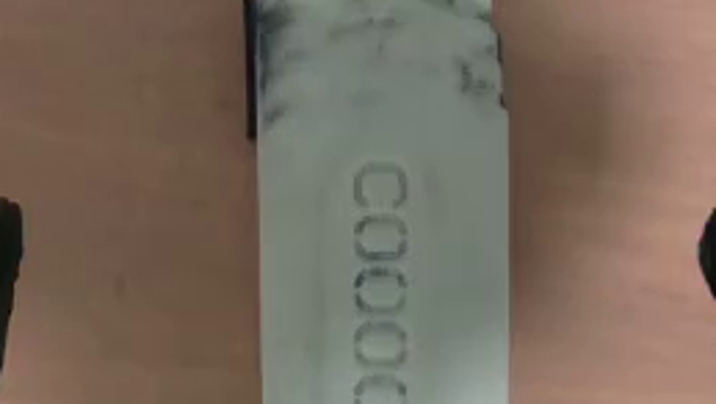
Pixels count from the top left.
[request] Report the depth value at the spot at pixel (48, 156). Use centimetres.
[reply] 17.8 centimetres.
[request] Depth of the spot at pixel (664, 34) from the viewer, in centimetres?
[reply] 20.3 centimetres.
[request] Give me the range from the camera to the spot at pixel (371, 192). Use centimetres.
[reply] 17.2 centimetres.
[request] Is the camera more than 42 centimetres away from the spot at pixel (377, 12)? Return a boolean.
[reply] False
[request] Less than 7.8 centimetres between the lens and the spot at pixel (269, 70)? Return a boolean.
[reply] False
